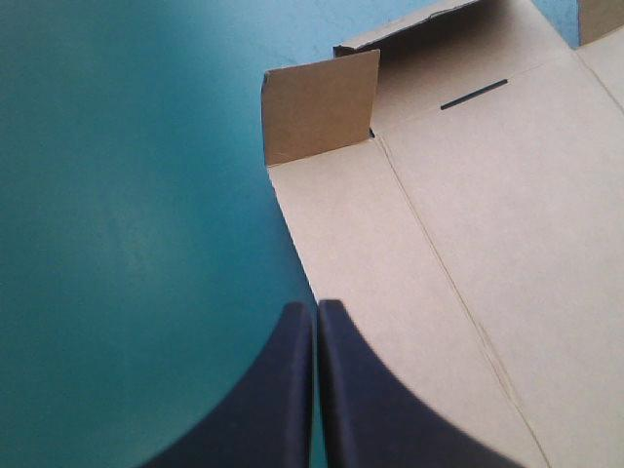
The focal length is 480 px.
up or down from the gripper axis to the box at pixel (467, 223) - down
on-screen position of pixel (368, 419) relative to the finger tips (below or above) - below
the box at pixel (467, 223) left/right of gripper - right
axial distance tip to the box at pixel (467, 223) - 23.8 cm
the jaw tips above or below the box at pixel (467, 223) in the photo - below
